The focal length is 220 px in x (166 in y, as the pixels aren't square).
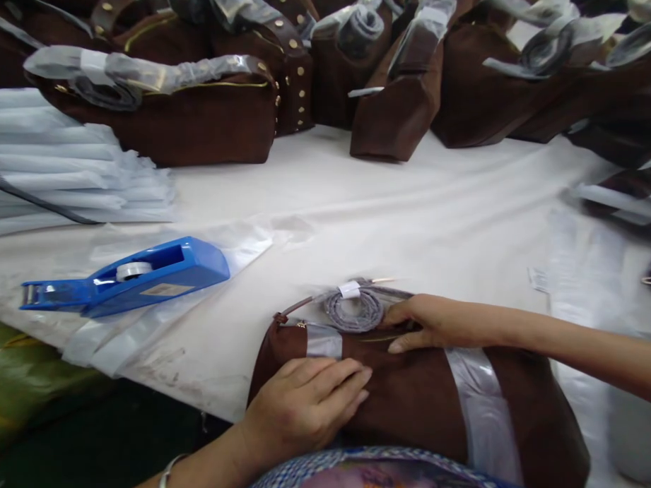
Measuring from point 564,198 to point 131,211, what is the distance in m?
0.822

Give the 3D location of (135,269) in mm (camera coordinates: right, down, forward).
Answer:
(-245, 43, 260)

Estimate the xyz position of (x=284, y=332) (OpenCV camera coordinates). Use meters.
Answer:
(-0.052, 0.147, 0.273)

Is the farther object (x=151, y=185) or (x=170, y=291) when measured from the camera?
(x=151, y=185)

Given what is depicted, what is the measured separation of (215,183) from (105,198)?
0.593 feet

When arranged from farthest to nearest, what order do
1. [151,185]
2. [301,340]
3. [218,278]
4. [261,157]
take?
[261,157]
[151,185]
[218,278]
[301,340]

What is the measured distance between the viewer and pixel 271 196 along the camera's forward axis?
1.405 feet

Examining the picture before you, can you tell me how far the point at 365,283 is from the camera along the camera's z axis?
0.322 meters

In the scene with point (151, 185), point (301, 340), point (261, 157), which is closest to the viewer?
point (301, 340)

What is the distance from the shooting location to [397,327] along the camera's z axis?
32.6cm

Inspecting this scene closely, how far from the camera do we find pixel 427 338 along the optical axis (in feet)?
0.864

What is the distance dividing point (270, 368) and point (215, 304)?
144mm

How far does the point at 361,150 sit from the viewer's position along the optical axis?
455mm

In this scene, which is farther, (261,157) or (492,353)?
(261,157)

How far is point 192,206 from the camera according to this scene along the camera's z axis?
0.388 metres

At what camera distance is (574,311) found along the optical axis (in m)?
0.386

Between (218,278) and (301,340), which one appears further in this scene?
(218,278)

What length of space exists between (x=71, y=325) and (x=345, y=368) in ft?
1.327

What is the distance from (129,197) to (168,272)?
21.8 cm

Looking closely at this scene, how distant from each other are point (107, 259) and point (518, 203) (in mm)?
769

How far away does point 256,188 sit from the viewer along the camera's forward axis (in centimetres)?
43.6

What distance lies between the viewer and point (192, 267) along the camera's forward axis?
10.21 inches

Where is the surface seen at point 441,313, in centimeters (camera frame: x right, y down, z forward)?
(12.2, 9.9, 25.0)
